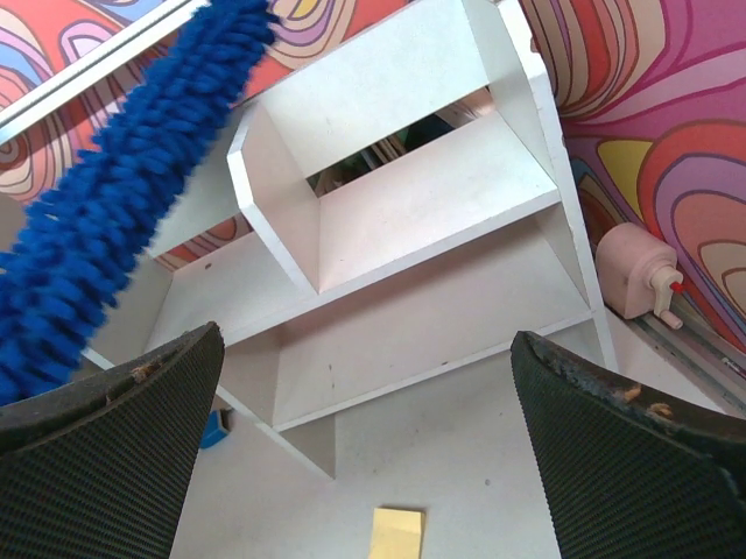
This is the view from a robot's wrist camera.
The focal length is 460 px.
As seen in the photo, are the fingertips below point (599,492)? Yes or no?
No.

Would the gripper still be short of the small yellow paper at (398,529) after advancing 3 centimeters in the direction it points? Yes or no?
No.

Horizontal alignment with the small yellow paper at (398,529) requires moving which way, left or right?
Right.

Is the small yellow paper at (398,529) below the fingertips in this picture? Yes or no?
Yes.

